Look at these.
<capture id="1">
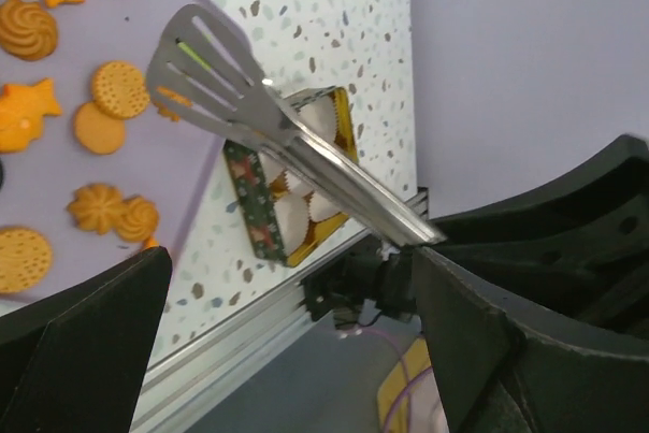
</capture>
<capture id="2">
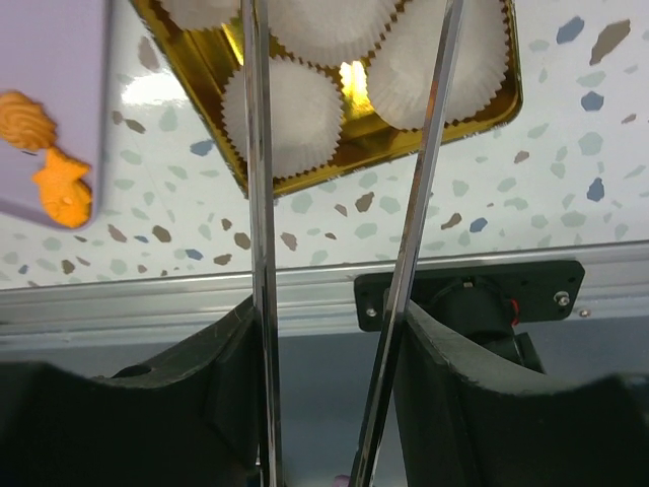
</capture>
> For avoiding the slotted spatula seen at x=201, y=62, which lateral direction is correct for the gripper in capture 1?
right
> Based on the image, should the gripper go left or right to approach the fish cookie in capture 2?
left
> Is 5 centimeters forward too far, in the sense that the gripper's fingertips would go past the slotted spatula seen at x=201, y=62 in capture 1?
no
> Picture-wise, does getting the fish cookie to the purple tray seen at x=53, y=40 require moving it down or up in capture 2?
up
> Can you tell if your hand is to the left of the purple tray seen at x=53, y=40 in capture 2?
no
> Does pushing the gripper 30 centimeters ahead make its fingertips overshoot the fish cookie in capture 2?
yes
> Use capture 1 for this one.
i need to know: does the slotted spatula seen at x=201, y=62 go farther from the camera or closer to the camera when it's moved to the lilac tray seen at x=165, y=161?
farther
